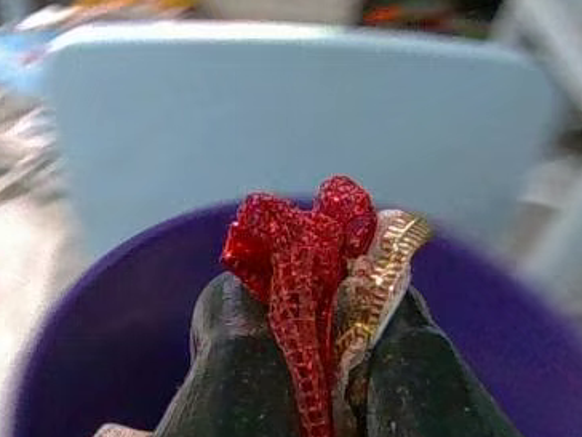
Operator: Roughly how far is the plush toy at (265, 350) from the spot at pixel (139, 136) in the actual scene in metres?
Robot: no plush toy visible
